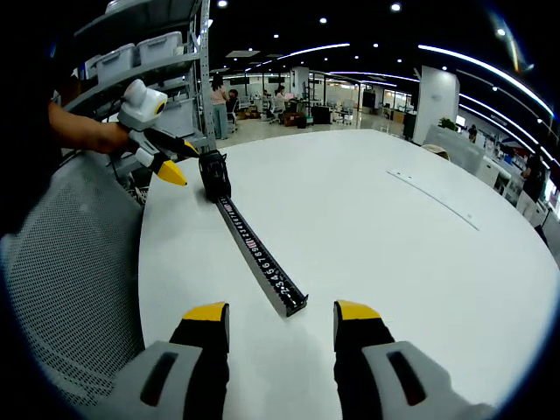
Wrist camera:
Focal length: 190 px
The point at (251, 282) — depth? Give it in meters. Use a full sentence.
The point at (251, 282) is at a depth of 0.196 m.
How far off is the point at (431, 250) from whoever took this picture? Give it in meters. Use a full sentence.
The camera sees the point at (431, 250) at a depth of 0.213 m.
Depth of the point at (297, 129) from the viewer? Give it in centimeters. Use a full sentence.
The camera is separated from the point at (297, 129) by 418.4 cm.
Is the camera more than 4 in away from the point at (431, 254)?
Yep.
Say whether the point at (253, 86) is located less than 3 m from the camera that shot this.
Nope.
